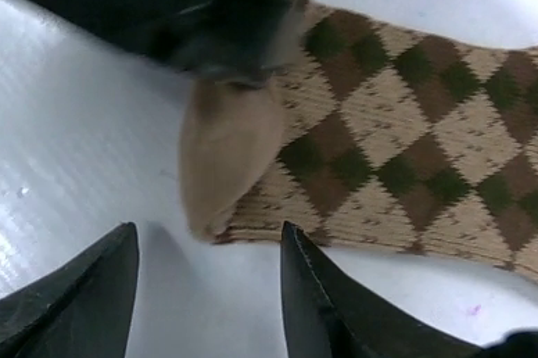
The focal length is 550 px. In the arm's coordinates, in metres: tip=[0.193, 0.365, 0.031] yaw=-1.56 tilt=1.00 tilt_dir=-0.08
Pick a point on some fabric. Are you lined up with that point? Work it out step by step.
Fabric: at (404, 140)
Spot straight below the gripper: (200, 240)
Error right in the image ≈ 0.068 m
Error up in the image ≈ 0.033 m
Image right, in the arm's axes = (cos(yaw), sin(yaw)) = (cos(-1.56), sin(-1.56)) = (0.011, -1.000)
Image up, in the arm's axes = (-sin(yaw), cos(yaw)) = (1.000, 0.011)
Move = error right × image right + error up × image up = 0.068 × (0.011, -1.000) + 0.033 × (1.000, 0.011) = (0.034, -0.068) m
Goal = tip + move = (0.193, 0.365) + (0.034, -0.068) = (0.227, 0.297) m
Length of the move = √(0.034² + (-0.068)²) = 0.076 m
Lined up (within 0.02 m)? 0.076 ≥ 0.02, so no
